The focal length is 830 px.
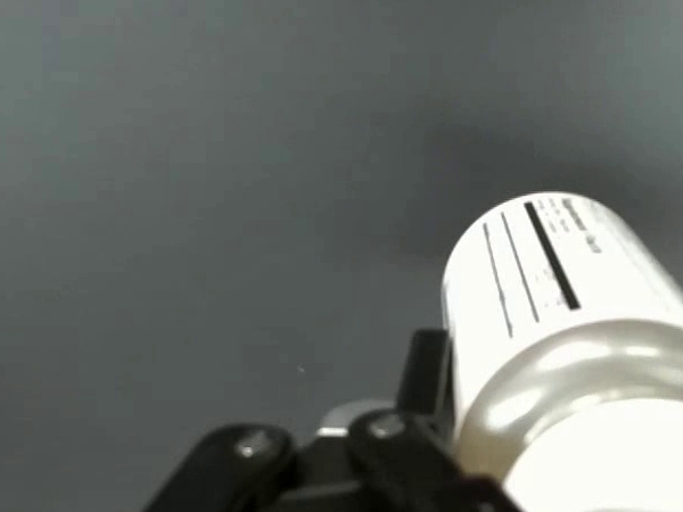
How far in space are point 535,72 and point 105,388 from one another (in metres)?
0.191

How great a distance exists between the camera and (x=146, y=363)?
310mm

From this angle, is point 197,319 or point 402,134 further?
point 197,319

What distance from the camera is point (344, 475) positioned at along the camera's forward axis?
0.119 meters

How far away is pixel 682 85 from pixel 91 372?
8.90 inches

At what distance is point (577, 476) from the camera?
11.2cm

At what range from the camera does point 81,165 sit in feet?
0.940

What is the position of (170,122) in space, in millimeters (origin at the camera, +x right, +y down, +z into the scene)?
(-54, -42, 275)

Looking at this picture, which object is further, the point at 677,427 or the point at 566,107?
the point at 566,107

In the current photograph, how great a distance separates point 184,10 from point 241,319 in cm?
10.3

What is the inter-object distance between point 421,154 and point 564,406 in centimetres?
14.9

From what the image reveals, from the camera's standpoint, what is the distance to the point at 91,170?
0.286 m

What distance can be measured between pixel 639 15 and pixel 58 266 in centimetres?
20.8

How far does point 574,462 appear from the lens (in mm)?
115

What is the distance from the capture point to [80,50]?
272 mm

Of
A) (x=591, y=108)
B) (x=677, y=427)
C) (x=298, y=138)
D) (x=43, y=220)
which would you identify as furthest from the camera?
(x=43, y=220)

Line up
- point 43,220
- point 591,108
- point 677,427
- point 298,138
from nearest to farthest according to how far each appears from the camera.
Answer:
1. point 677,427
2. point 591,108
3. point 298,138
4. point 43,220

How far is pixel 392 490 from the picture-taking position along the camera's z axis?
104mm

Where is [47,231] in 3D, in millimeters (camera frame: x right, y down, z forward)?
(-99, -8, 298)

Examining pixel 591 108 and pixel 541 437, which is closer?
pixel 541 437

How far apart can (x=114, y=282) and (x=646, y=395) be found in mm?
216

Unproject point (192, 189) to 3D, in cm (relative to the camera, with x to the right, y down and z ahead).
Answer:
(-4.8, -2.2, 28.2)

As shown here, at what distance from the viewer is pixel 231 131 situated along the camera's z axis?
0.894ft
